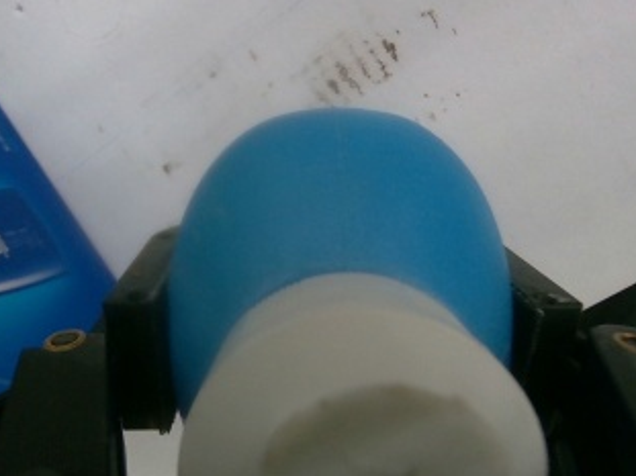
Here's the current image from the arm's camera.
Operator: Estimate how far from the lens pixel (125, 41) is.
[A] 76 mm [B] 152 mm [C] 307 mm [D] 619 mm
Robot: [C] 307 mm
Operator: Looking at this photo, what's the depth of pixel (160, 131)?
[A] 204 mm [B] 84 mm [C] 320 mm [D] 131 mm
Robot: [C] 320 mm
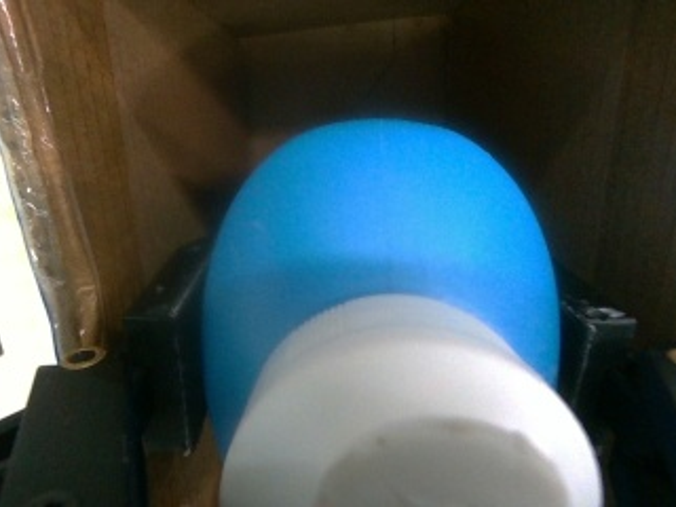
Operator: Estimate how far from the lens pixel (320, 66) is.
[A] 210 mm [B] 459 mm [C] 96 mm
Robot: [A] 210 mm
Operator: Looking at this photo, what's the depth of pixel (620, 121)?
[A] 183 mm [B] 94 mm
Robot: [B] 94 mm
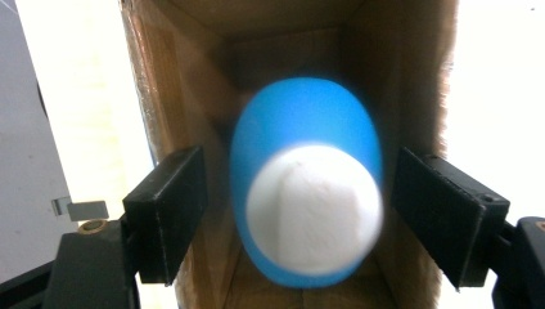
Operator: Estimate how far from the lens pixel (50, 28) is.
[A] 268 mm [B] 130 mm [C] 554 mm
Robot: [A] 268 mm
Operator: Looking at this photo, what's the depth of pixel (130, 202)?
[A] 31 mm [B] 65 mm [C] 14 mm
Robot: [B] 65 mm
